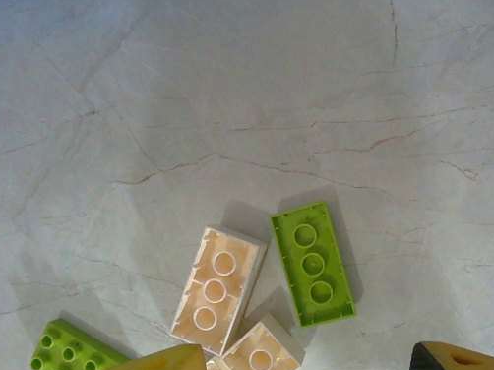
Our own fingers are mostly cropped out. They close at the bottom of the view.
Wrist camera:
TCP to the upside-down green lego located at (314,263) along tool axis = 0.111 m
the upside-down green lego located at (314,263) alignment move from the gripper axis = Right 0.004 m, then down 0.043 m
